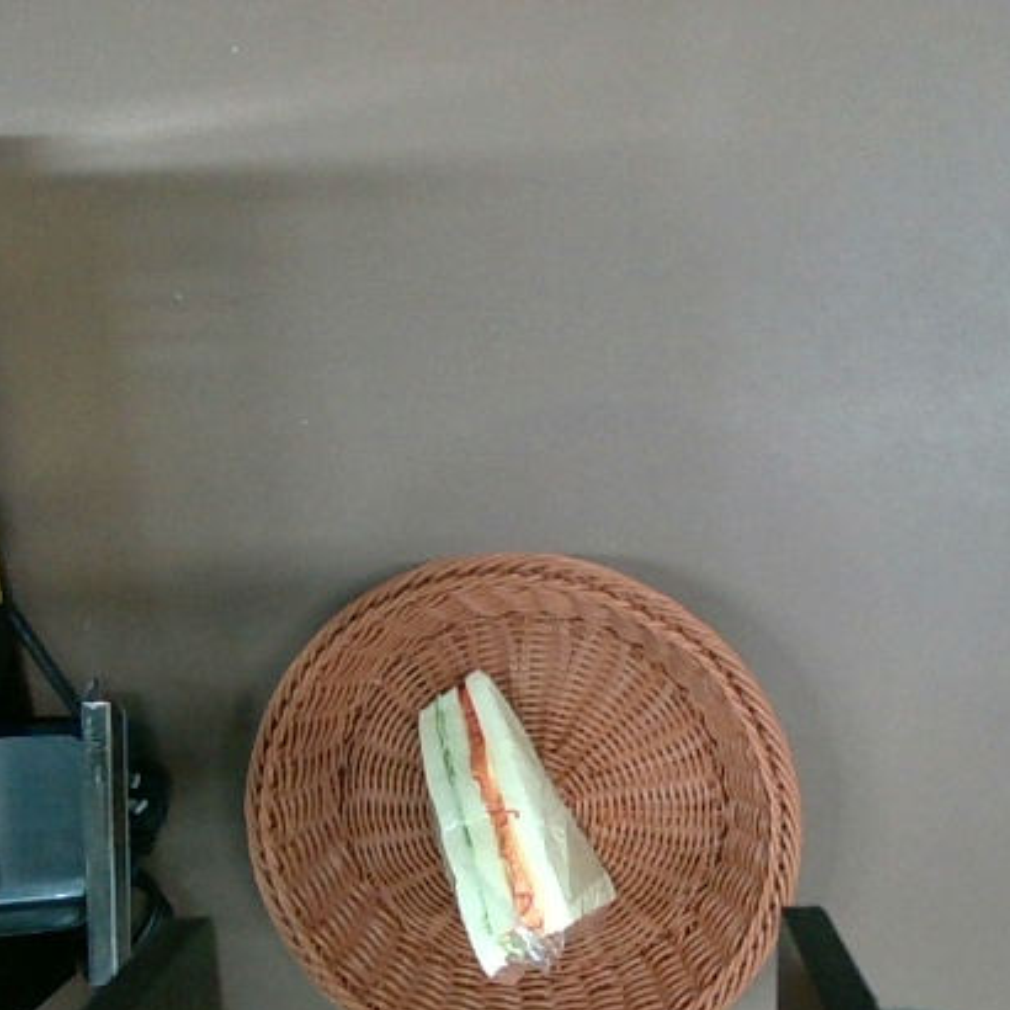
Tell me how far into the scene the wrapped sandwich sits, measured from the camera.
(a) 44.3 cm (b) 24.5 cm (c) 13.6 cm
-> a
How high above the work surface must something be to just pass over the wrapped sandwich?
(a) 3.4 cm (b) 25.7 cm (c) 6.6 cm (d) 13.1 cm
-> d
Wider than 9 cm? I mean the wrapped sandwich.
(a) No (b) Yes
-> a
